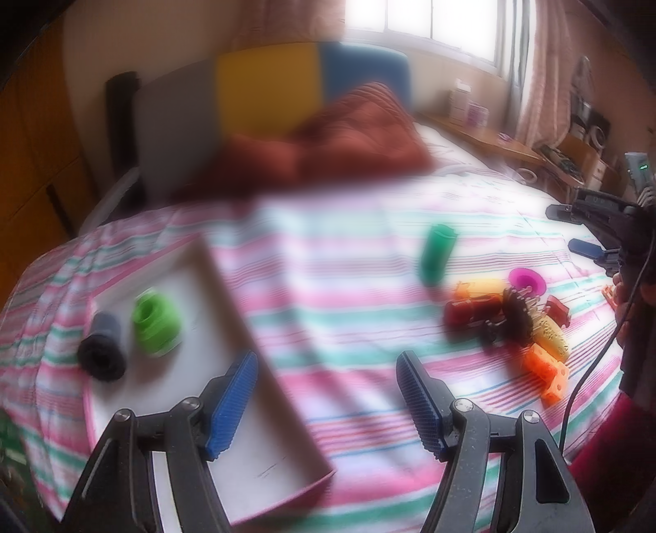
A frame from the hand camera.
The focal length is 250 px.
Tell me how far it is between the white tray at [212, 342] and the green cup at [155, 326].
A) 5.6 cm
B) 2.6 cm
A) 5.6 cm
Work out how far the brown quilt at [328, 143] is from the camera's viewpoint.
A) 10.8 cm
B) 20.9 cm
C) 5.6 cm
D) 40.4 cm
D) 40.4 cm
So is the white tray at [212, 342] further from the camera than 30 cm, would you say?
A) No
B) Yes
A) No
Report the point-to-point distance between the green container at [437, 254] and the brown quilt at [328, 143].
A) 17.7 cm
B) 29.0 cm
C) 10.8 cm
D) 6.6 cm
B) 29.0 cm
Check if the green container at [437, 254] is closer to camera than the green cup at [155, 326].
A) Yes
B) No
B) No
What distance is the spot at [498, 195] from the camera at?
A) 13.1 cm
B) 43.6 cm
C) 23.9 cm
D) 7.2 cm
B) 43.6 cm
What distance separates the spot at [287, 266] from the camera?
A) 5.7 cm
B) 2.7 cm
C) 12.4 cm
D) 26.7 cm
D) 26.7 cm
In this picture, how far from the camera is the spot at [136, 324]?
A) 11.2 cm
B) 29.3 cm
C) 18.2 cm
C) 18.2 cm
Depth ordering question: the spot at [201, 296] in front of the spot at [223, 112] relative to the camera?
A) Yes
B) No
A) Yes
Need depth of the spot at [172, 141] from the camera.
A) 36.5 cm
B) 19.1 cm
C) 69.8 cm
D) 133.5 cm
C) 69.8 cm
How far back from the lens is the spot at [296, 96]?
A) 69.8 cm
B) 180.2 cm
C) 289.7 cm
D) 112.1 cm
A) 69.8 cm
